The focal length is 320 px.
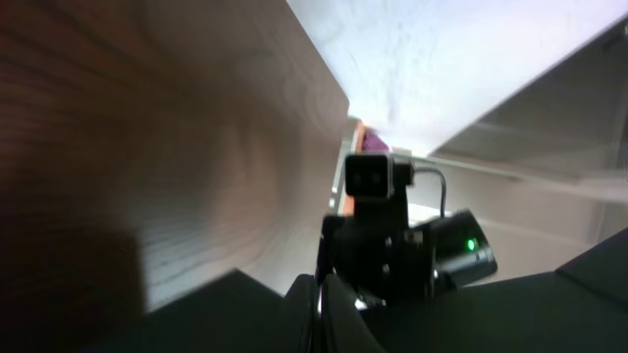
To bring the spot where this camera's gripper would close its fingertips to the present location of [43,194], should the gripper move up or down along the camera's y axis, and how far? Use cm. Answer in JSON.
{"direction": "up", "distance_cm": 2.5}

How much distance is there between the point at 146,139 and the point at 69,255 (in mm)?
83

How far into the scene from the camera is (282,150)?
1.584ft

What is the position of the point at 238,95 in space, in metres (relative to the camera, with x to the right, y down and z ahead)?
(-0.079, -0.083, 0.325)

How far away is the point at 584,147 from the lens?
7.404ft

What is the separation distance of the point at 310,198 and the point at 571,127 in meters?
2.402

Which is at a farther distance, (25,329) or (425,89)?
(425,89)

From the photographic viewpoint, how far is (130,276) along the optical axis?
0.229 meters

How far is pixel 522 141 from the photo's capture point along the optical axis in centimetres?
232.9

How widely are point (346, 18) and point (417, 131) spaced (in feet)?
2.911

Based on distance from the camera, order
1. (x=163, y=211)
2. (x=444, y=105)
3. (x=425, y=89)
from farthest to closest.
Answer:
(x=444, y=105) > (x=425, y=89) > (x=163, y=211)

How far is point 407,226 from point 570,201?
288.9 centimetres

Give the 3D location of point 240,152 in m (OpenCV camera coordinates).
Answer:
(-0.084, -0.027, 0.355)

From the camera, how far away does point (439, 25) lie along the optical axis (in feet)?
1.301

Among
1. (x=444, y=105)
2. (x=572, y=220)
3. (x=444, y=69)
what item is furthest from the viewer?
(x=572, y=220)

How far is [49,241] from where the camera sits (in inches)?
6.51

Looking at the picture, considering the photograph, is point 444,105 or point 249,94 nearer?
point 249,94

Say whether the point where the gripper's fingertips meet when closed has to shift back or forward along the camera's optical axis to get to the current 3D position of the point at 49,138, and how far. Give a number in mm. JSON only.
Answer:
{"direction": "forward", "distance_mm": 60}

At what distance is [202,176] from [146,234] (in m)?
0.074

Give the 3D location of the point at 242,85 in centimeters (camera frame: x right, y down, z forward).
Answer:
(-7.6, -9.4, 32.9)

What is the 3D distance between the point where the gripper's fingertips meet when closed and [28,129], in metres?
0.152

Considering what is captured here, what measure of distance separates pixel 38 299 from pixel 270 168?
306mm

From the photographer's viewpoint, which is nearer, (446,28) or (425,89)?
(446,28)

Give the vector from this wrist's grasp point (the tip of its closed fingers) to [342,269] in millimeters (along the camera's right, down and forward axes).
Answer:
(21, 37, 149)

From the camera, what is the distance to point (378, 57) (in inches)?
21.37

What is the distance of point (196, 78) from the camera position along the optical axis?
255 mm

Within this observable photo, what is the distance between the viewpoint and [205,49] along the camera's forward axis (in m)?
0.258
